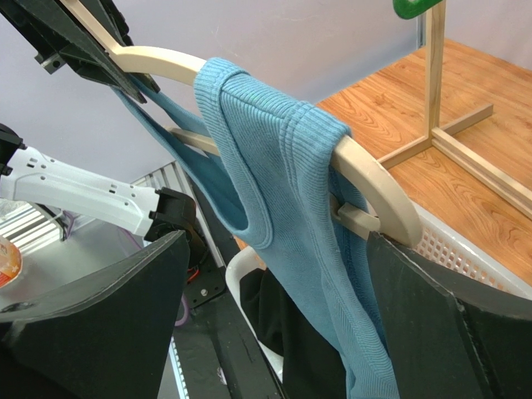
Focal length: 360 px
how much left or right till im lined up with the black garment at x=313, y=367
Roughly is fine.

That's 34 mm right.

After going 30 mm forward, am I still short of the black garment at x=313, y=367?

no

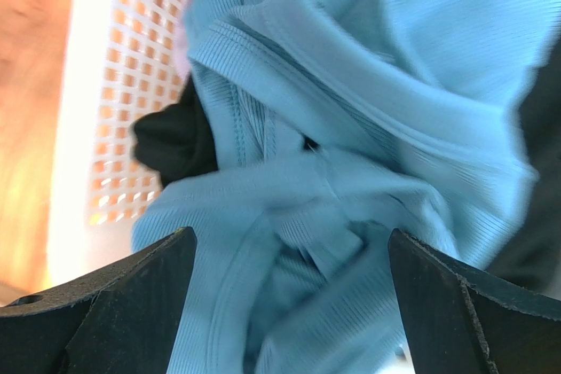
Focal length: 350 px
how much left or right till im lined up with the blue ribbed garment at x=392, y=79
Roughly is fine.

That's 32 mm right.

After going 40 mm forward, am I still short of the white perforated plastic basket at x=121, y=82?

yes

